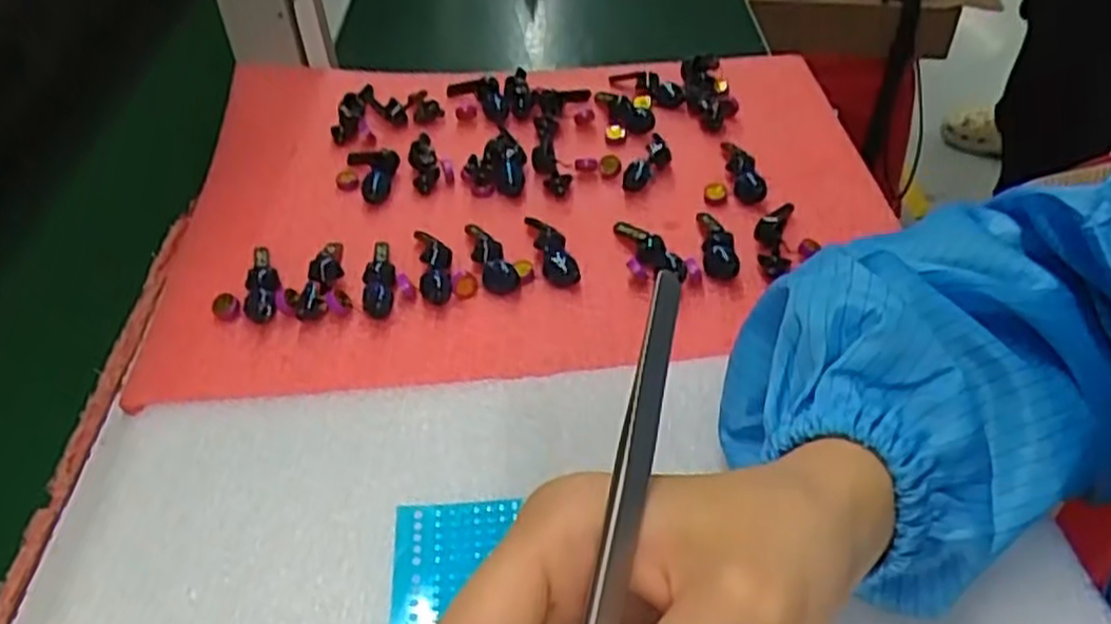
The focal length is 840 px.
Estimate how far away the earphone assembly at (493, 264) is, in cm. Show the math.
Endpoints: (468, 224), (509, 294)
Physical size ≈ 3.8 cm
Size in pixels = √((509 − 468)² + (294 − 224)²) = 81 px
Depth = focal length × physical size ÷ size in pixels = 840 × 3.8 ÷ 81 = 39.4 cm
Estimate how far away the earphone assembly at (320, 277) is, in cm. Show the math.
Endpoints: (342, 244), (301, 320)
Physical size ≈ 4.0 cm
Size in pixels = √((342 − 301)² + (320 − 244)²) = 86 px
Depth = focal length × physical size ÷ size in pixels = 840 × 4.0 ÷ 86 = 39.1 cm
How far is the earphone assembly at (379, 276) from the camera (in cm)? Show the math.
Endpoints: (380, 241), (378, 320)
Physical size ≈ 3.6 cm
Size in pixels = √((380 − 378)² + (320 − 241)²) = 79 px
Depth = focal length × physical size ÷ size in pixels = 840 × 3.6 ÷ 79 = 38.3 cm
